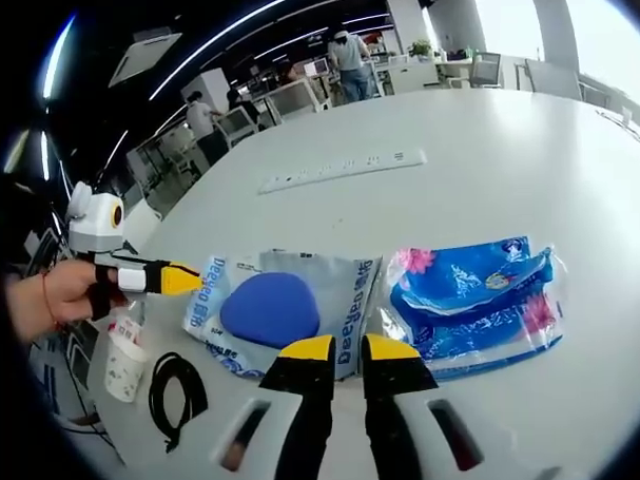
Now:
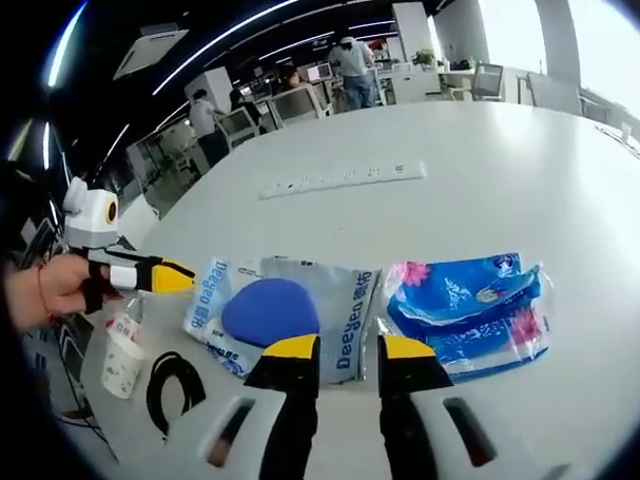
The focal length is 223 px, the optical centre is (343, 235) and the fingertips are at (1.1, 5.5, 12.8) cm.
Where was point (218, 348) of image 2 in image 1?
[217, 346]
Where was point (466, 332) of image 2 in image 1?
[476, 322]
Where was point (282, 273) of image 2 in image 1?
[280, 267]
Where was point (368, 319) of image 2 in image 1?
[368, 309]
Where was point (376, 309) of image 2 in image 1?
[378, 299]
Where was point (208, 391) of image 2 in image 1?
[208, 391]
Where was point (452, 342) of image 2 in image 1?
[462, 333]
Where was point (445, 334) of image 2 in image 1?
[453, 325]
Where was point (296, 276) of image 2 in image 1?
[295, 269]
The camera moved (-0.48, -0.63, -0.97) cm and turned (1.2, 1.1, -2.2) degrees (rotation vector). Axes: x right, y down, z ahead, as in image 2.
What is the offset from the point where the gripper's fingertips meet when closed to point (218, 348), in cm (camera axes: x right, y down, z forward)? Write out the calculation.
Match in image 1: (217, 346)
Lens distortion: too large to triangulate
Depth ≈ 17.6 cm
Right of the camera ≈ -12.5 cm
Down from the camera ≈ 11.3 cm
Offset = (right, down, depth) − fingertips = (-12.5, 11.3, 17.6) − (1.1, 5.5, 12.8) = (-13.6, 5.8, 4.8) cm
Would the fingertips close on that exact spot? no
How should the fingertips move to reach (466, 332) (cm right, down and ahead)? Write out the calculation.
Match in image 1: (476, 322)
Lens distortion: too large to triangulate
Depth ≈ 13.6 cm
Right of the camera ≈ 9.2 cm
Down from the camera ≈ 7.3 cm
Offset = (right, down, depth) − fingertips = (9.2, 7.3, 13.6) − (1.1, 5.5, 12.8) = (8.1, 1.8, 0.8) cm
Would the fingertips close on that exact spot? no
